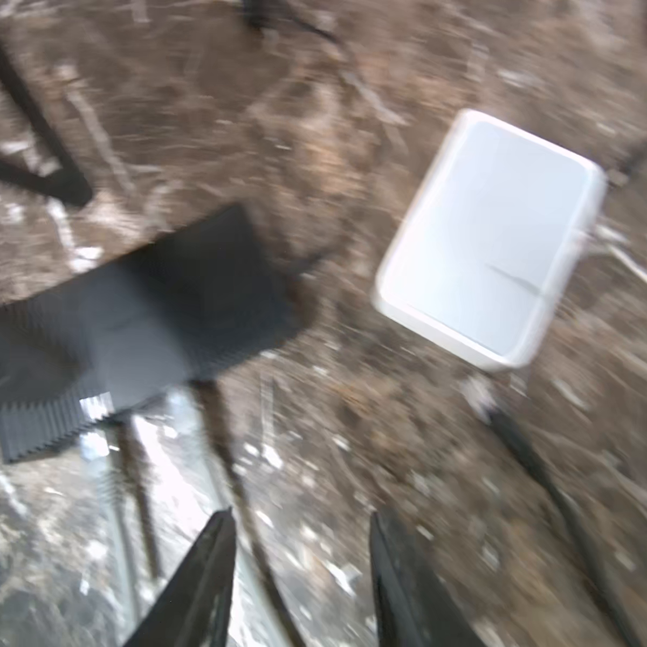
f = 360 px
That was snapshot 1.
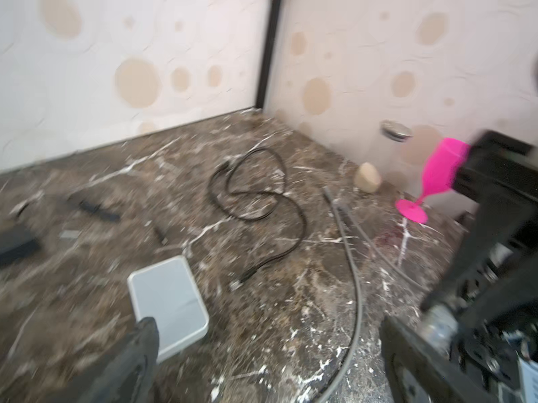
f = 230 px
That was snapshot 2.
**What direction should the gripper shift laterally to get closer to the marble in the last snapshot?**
left

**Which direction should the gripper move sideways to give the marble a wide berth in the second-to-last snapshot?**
right

